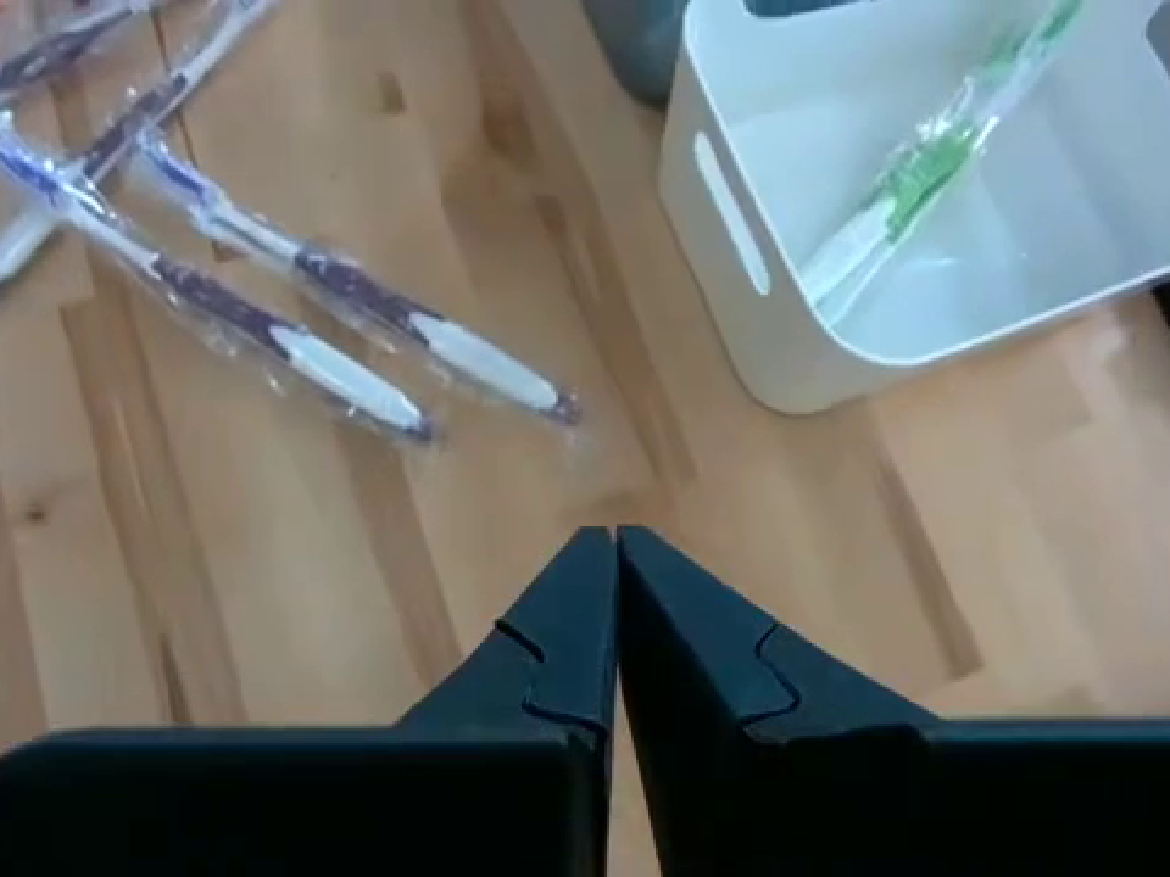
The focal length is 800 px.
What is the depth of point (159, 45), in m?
0.312
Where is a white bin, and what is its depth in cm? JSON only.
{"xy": [1107, 196], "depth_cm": 32.6}
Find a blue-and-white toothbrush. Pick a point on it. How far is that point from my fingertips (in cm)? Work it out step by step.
Where the fingertips would meet: pixel (630, 566), depth: about 10.9 cm
Blue-and-white toothbrush: pixel (340, 283), depth: about 29.5 cm
Ahead = object depth - fingertip depth = 29.5 - 10.9 = 18.6 cm
Right of the fingertips: about -9.0 cm
Down from the fingertips: about -7.3 cm
Distance = sqrt(ahead^2 + right^2 + down^2) = sqrt(18.6^2 + (-9.0)^2 + (-7.3)^2) = 21.9 cm
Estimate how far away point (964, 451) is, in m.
0.307
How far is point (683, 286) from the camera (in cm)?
31.1
